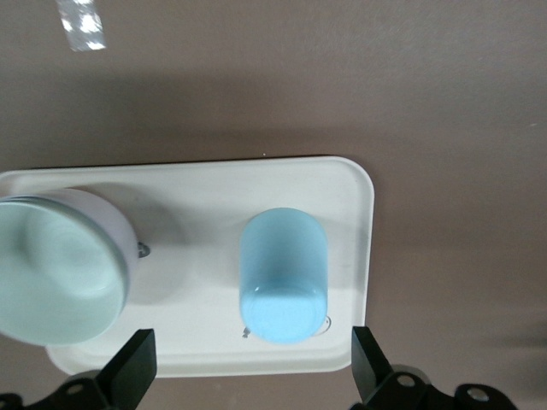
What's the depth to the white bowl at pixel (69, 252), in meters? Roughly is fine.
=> I'd estimate 0.27 m.
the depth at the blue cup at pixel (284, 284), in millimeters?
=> It's 202 mm away.
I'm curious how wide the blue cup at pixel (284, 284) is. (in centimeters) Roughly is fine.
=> Around 6 cm, I'd say.
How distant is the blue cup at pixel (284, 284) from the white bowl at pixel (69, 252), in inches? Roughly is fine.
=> Approximately 8 in.
